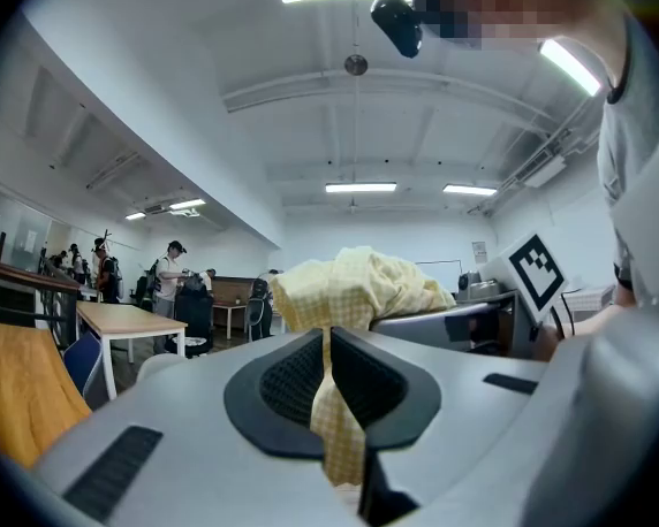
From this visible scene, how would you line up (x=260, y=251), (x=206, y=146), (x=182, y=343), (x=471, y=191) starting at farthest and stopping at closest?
1. (x=260, y=251)
2. (x=471, y=191)
3. (x=206, y=146)
4. (x=182, y=343)

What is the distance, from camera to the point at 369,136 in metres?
2.156

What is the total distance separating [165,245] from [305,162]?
4969 millimetres

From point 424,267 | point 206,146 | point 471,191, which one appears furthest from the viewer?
point 424,267

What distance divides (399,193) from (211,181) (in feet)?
11.444

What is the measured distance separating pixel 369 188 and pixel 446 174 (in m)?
1.662

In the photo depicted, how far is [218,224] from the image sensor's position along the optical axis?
388.5 centimetres

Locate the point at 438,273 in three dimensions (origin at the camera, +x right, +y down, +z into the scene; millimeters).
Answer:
(2300, 238, 3348)

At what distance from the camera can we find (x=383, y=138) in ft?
7.154

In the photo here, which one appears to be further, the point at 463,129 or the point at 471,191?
the point at 471,191

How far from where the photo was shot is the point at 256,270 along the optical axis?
12.780ft

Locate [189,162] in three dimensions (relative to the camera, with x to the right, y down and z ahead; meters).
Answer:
(-1.324, -0.926, 1.199)

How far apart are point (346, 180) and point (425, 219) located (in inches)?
85.97

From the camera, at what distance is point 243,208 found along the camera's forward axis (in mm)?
2234

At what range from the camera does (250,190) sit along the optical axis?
7.753ft

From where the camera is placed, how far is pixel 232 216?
210.6cm

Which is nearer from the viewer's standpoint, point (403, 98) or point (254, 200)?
point (403, 98)

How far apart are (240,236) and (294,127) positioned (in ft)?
9.854

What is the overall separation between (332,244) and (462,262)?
3.134 meters

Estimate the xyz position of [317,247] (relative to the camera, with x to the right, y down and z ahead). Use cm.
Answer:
(-26.8, -34.3, 380.1)

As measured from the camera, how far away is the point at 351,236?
149.79 inches

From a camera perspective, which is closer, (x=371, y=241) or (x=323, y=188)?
(x=323, y=188)

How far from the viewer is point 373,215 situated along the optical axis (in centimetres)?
385.2
